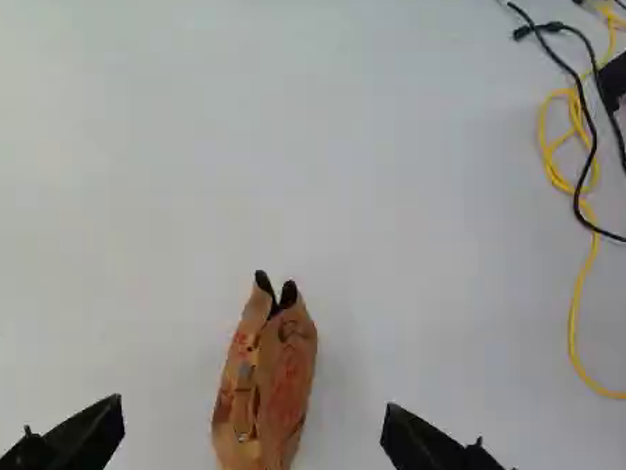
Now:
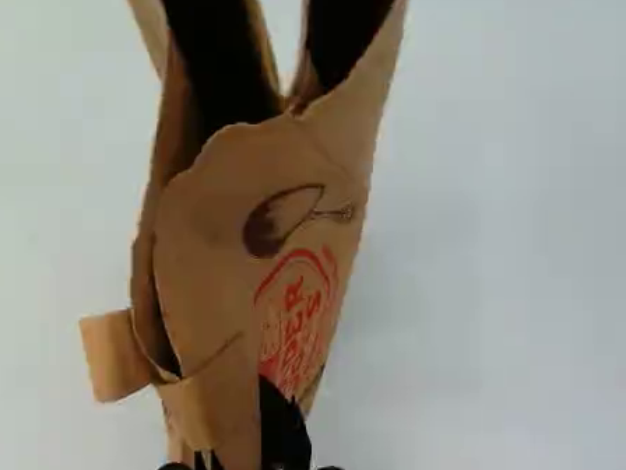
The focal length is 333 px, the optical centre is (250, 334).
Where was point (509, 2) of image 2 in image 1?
[403, 243]
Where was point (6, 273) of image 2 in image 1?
[78, 354]
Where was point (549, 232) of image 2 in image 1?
[443, 370]
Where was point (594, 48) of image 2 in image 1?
[456, 268]
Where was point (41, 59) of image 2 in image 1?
[142, 239]
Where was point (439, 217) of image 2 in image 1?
[370, 353]
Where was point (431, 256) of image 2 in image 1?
[366, 377]
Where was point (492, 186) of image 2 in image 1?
[402, 338]
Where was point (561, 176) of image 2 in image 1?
[445, 337]
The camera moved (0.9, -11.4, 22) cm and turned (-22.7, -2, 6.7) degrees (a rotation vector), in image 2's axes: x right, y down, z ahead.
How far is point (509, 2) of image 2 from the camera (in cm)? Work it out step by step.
In image 1: (403, 243)
Lens distortion: too large to triangulate
Depth ≈ 41.5 cm
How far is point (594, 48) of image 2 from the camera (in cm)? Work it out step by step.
In image 1: (456, 268)
Lens distortion: too large to triangulate
Depth ≈ 42.6 cm
